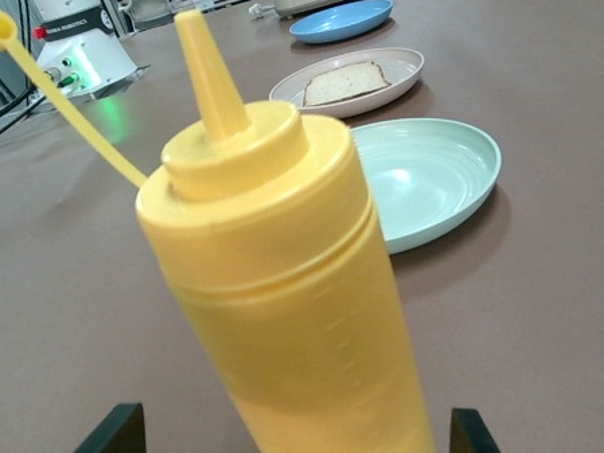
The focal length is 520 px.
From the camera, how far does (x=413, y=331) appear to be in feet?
0.963

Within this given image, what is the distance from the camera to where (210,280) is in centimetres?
12.4

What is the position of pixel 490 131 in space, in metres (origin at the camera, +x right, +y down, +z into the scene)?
(0.176, -0.089, 0.476)

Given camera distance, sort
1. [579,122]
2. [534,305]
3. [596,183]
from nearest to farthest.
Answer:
[534,305] → [596,183] → [579,122]

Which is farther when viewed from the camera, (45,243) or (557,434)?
(45,243)

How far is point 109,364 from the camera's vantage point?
13.73 inches

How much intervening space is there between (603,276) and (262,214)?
0.251 metres

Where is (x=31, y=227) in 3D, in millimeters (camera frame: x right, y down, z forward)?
(-293, 2, 585)

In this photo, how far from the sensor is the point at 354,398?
0.147 m

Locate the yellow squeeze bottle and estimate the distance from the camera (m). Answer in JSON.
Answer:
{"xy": [293, 309], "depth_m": 0.126}

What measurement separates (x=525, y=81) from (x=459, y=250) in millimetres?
303

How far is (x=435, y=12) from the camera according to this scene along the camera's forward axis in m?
0.903

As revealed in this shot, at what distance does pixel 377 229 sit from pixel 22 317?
0.387m

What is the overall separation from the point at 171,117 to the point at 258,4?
30.89 inches

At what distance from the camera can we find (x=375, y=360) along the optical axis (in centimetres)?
14.6

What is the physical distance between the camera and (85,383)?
34.0cm

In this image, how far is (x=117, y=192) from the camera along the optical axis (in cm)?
59.8

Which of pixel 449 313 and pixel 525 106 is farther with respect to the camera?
pixel 525 106
